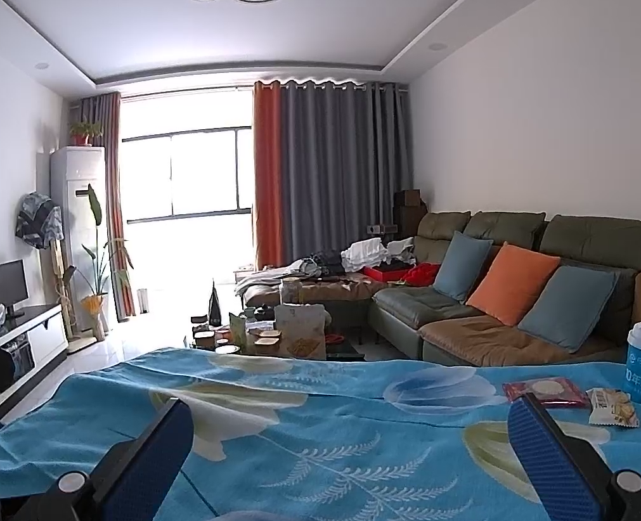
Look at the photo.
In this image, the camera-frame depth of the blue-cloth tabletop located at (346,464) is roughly 0.243 metres.
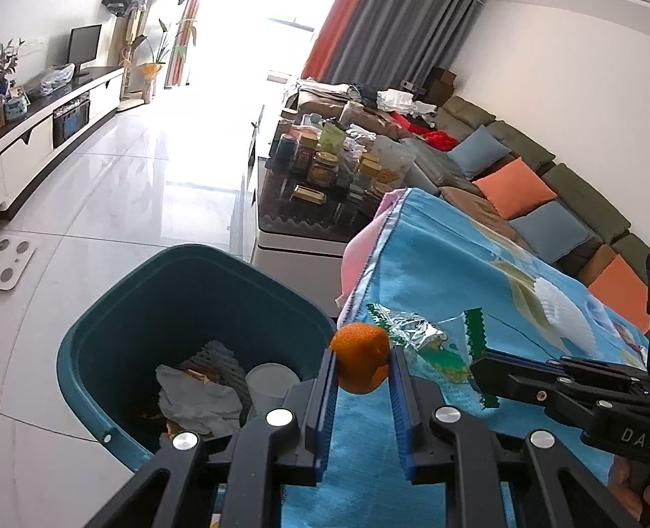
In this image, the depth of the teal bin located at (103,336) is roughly 0.188 metres.
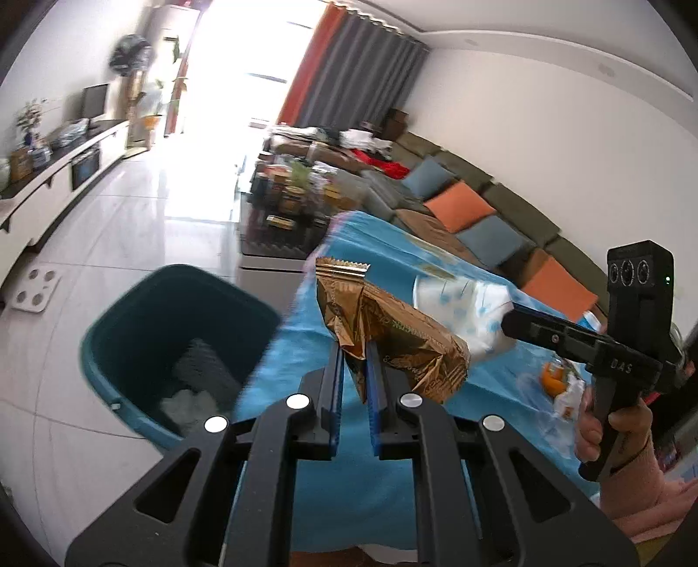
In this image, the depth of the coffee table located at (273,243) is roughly 0.901 metres.
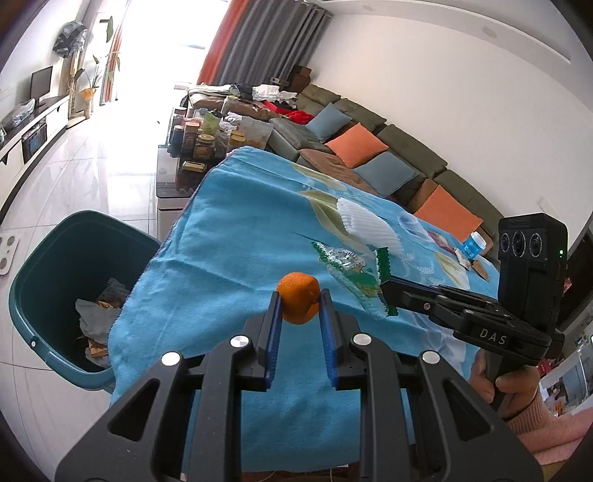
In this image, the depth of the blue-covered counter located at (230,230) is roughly 0.215 metres.
